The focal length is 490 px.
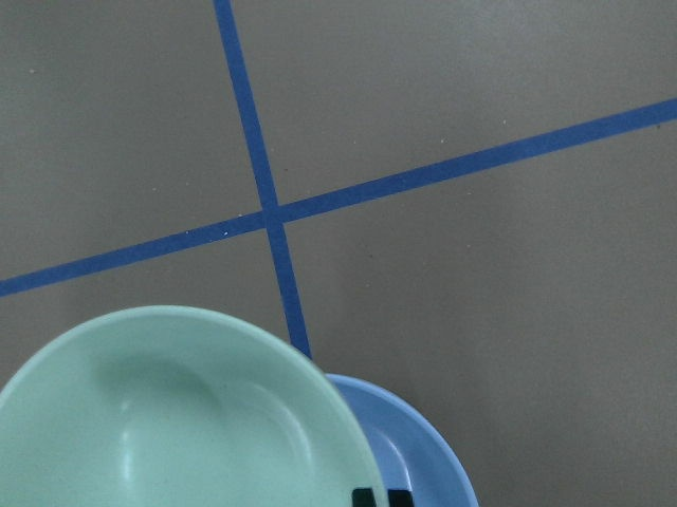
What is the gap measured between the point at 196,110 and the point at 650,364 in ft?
0.90

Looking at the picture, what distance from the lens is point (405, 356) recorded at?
254 millimetres

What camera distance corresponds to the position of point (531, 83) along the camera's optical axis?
24.9 centimetres

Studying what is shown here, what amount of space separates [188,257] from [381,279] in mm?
111

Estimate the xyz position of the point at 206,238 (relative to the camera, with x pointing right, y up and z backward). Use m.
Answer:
(-0.075, 0.008, -0.278)

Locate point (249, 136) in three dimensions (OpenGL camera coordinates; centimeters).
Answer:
(-5.1, 6.5, -27.6)

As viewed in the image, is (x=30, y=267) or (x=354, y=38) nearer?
(x=354, y=38)

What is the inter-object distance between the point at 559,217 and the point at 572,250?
0.059 feet

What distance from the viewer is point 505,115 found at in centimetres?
25.0

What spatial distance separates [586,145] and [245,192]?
0.18m

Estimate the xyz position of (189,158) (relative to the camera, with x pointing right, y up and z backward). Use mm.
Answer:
(-86, 54, -282)

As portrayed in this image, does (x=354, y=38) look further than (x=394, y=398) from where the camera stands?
Yes

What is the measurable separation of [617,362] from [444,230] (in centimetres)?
10.4

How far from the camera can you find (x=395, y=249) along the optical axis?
0.26m

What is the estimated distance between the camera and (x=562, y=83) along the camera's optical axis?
0.25 meters

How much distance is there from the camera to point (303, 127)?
10.64 inches

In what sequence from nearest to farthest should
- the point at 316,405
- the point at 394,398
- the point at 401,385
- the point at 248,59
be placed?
the point at 316,405 < the point at 394,398 < the point at 401,385 < the point at 248,59

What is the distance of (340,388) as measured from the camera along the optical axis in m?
0.23

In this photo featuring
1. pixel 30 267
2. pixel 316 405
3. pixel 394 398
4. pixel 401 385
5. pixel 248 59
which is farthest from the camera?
pixel 30 267

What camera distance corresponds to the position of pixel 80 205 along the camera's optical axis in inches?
11.60

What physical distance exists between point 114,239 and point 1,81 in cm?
13.2

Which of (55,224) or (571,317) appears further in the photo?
(55,224)

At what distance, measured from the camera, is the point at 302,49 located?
10.73 inches
